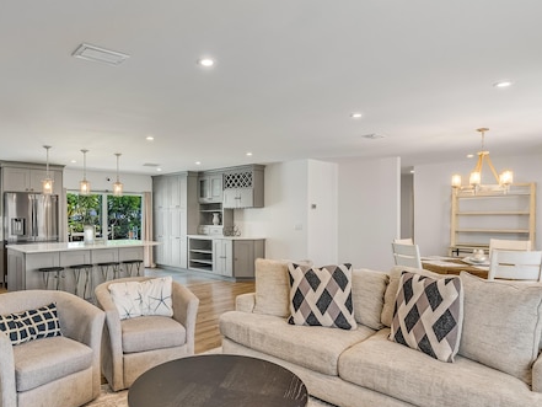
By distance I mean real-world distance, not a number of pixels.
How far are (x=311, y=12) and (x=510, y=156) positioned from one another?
6887 millimetres

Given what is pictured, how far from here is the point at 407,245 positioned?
15.9ft

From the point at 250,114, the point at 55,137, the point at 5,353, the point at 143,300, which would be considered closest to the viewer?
the point at 5,353

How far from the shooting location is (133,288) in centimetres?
331

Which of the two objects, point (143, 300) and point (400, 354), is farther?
point (143, 300)

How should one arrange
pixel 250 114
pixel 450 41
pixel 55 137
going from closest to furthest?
pixel 450 41, pixel 250 114, pixel 55 137

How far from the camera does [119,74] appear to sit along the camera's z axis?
2.88m

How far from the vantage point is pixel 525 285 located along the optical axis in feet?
8.70

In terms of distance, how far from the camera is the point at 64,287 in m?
5.55

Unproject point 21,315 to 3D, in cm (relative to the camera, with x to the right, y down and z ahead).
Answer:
(-185, 83, 270)

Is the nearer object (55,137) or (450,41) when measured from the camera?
(450,41)

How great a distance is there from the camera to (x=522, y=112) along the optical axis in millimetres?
4385

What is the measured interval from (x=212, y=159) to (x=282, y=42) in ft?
16.5

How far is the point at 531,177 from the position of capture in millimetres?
7537

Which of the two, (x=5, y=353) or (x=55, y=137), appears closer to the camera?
(x=5, y=353)

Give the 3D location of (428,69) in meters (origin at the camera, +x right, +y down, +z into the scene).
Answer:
(1.13, -0.97, 3.06)

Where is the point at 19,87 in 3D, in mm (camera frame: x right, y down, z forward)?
(-2087, -958, 3053)

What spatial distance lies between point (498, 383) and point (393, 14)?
2.08 metres

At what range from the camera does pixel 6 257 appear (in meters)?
6.79

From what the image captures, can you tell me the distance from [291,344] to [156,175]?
7.84m

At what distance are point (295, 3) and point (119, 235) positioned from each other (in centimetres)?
861

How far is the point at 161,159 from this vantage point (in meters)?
7.13

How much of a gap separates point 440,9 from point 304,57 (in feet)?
2.77
